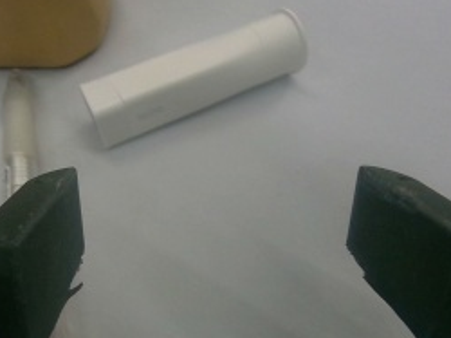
Q: The white tube at (174, 84) width?
A: 2.3 centimetres
Q: Give an estimate of the overall length of the white tube at (174, 84).
A: 8.7 centimetres
Q: How long would a straight line from the white pen at (20, 152) to the white tube at (174, 84) be?
A: 6.4 centimetres
Q: Along the viewing direction, how far away is the white pen at (20, 152)?
A: 14.9 centimetres
